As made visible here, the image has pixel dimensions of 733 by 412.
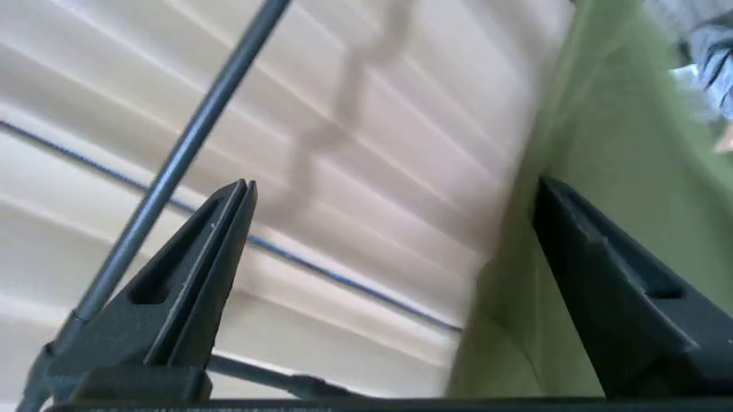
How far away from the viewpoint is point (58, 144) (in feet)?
1.63

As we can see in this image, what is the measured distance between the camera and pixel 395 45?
754mm

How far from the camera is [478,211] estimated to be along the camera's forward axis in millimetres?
963

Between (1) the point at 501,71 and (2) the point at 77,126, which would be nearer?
(2) the point at 77,126

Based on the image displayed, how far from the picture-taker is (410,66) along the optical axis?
0.78m

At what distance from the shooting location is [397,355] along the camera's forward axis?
1.00 meters

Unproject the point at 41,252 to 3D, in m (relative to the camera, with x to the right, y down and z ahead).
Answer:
(-0.485, 0.074, 0.561)

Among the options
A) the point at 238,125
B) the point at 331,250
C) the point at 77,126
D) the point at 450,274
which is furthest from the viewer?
the point at 450,274

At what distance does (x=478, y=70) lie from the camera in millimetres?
822

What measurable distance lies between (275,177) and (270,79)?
177 mm

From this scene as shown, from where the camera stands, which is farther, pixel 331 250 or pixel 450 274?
pixel 450 274

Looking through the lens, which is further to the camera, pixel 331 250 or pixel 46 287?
pixel 331 250

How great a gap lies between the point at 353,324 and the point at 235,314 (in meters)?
0.28

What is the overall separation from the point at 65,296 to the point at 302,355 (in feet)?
1.46

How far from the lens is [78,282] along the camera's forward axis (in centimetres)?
58.0

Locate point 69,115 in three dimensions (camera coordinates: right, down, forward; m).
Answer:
(-0.403, -0.122, 0.511)

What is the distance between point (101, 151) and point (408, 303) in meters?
0.67

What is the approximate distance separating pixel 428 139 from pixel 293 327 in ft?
1.65

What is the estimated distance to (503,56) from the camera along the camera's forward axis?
0.82 metres

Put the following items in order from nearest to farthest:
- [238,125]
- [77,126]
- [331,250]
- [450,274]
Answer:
[77,126] → [238,125] → [331,250] → [450,274]

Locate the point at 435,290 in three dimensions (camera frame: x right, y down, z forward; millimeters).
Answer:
(191, 223, 963)

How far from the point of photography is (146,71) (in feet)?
1.78

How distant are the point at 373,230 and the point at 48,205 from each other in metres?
0.57
